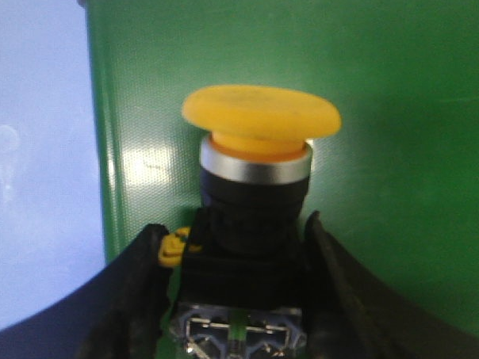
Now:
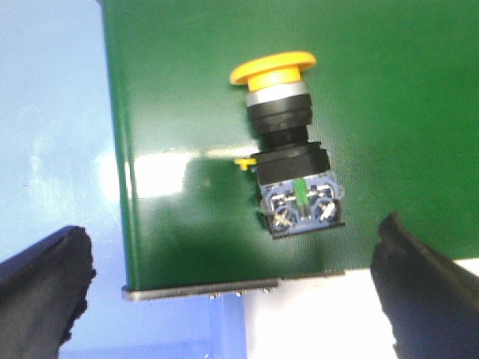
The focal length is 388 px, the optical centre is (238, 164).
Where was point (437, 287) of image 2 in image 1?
on the gripper
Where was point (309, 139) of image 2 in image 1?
moved
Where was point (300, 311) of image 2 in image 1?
out of view
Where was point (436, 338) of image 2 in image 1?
on the gripper
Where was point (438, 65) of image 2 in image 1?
out of view
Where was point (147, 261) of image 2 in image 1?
hidden
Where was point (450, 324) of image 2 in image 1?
on the gripper
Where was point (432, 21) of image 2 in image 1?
out of view
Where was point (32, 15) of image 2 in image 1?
[7, 17]
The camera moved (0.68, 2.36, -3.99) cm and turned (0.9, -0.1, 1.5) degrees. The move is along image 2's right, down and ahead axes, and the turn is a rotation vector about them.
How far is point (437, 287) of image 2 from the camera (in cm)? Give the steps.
Same point in image 1: it moves with the camera, so can't triangulate
Estimated depth ≈ 7.8 cm
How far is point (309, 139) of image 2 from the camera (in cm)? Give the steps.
Same point in image 1: it moved, so can't triangulate
Estimated depth ≈ 19.5 cm
